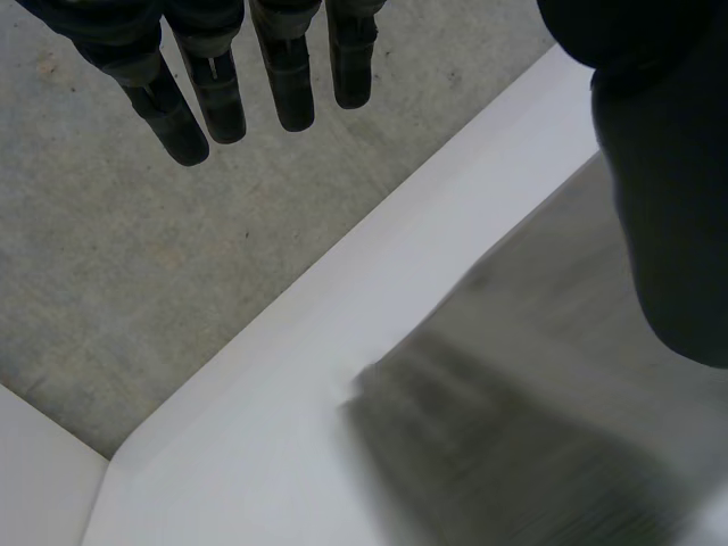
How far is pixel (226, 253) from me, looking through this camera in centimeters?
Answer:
~64.8 cm
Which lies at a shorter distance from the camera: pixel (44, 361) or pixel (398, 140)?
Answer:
Pixel (44, 361)
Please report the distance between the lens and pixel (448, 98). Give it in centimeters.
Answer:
~73.4 cm
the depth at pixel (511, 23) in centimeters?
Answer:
~75.4 cm
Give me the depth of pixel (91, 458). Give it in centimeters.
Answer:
~58.7 cm
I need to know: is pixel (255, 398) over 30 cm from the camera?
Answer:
Yes
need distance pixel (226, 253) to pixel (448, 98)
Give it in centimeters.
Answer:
~43.6 cm
